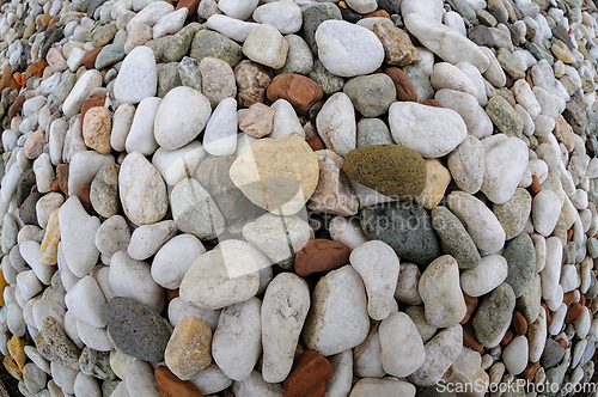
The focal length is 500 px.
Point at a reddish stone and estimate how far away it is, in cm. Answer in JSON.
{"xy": [296, 91], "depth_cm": 32.7}
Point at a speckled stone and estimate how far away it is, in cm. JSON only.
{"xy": [402, 230], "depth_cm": 30.3}
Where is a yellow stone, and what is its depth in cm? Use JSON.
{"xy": [276, 173], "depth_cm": 29.5}
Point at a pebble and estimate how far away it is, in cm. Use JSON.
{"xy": [284, 323], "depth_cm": 28.8}
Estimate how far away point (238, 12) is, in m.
0.355
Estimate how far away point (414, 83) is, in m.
0.348
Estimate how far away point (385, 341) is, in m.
0.297
